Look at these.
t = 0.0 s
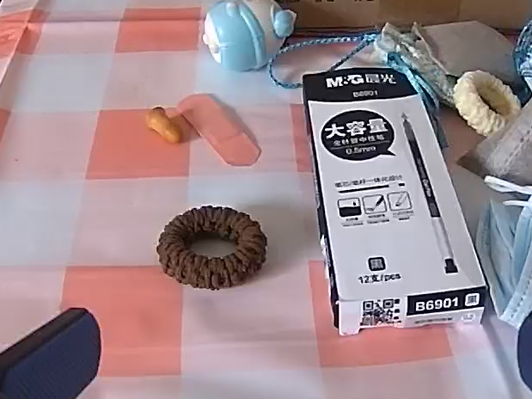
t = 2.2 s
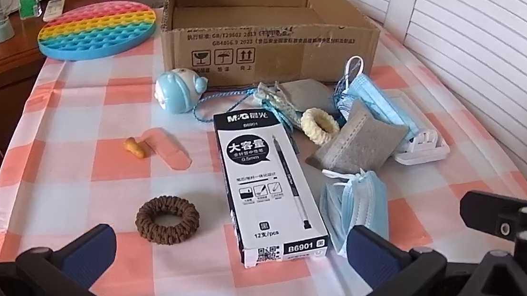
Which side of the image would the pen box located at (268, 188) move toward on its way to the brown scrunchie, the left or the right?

Left

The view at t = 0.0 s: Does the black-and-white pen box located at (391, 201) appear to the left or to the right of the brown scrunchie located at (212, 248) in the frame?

Right

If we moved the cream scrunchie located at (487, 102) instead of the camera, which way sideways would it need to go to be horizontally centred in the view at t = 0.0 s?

Left

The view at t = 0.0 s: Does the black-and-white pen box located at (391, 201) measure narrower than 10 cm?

Yes

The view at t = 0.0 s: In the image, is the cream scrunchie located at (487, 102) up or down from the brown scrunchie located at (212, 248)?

Up

